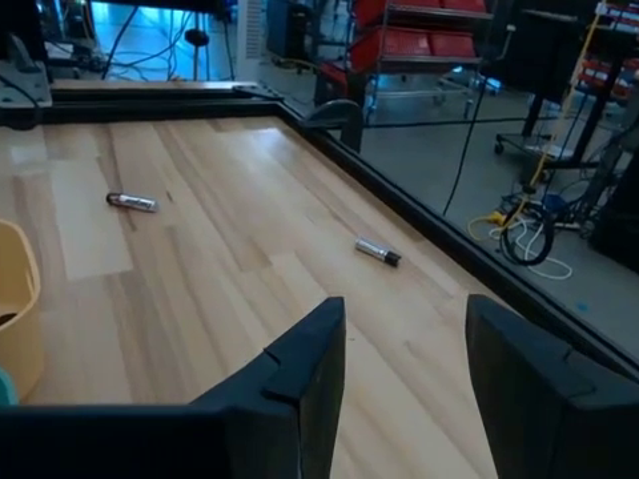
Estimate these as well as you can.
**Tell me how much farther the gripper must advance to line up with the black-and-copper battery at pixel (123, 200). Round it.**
About 27 cm along the axis.

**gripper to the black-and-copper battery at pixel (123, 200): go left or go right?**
Looks like left.

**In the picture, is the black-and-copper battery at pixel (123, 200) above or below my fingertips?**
In the picture, the black-and-copper battery at pixel (123, 200) is above the fingertips.

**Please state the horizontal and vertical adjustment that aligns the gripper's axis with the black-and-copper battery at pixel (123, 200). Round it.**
Move 21 cm to the left and 4 cm down.

